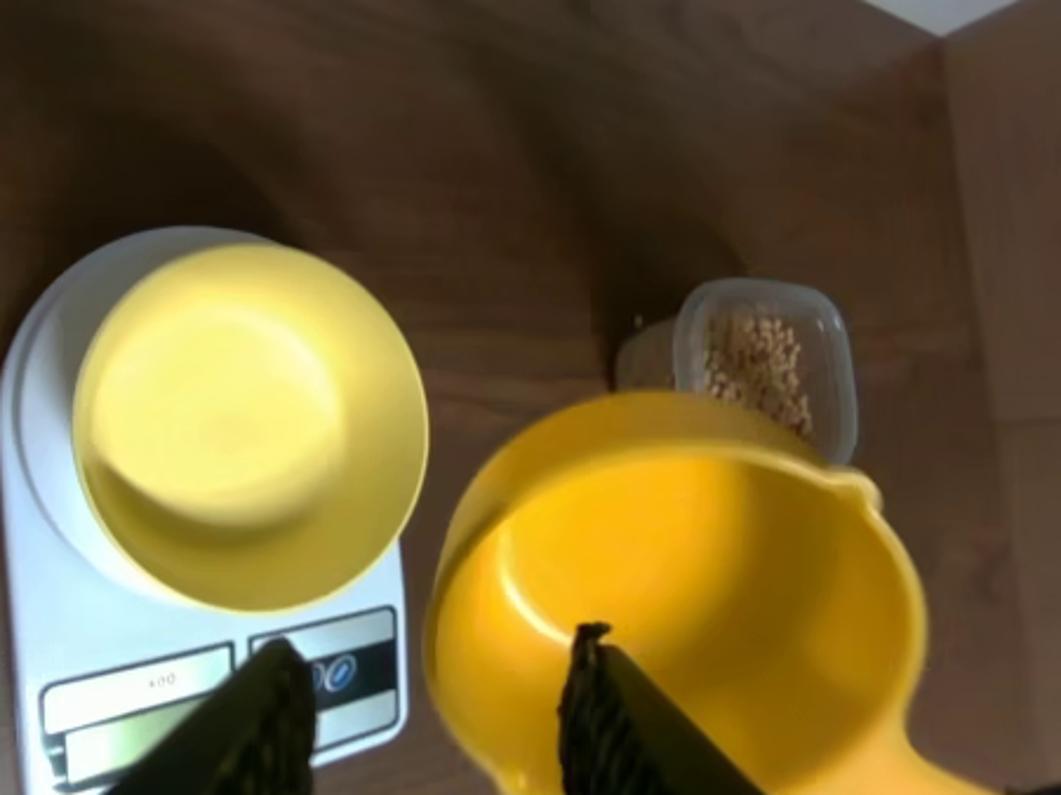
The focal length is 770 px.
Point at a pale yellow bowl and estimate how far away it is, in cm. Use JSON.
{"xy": [248, 393], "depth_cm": 28.5}
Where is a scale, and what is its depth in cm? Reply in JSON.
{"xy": [123, 652], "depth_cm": 27.0}
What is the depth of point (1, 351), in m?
0.275
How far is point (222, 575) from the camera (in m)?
0.254
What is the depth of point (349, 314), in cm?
27.4
